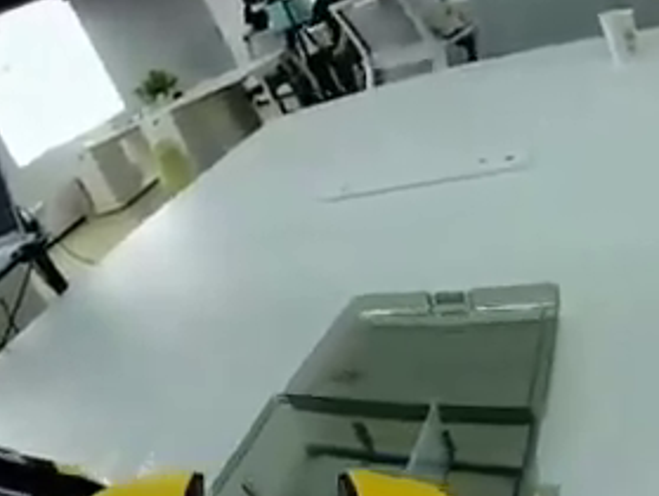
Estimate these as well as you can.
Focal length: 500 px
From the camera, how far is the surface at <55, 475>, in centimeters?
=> 25.7 cm.
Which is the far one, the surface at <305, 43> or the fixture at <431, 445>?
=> The surface at <305, 43>.
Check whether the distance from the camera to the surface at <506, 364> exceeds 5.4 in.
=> Yes.
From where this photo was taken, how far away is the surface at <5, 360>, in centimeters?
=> 63.8 cm.
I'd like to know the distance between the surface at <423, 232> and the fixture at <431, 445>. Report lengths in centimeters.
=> 29.7 cm.
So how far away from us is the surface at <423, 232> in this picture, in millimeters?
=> 510 mm.
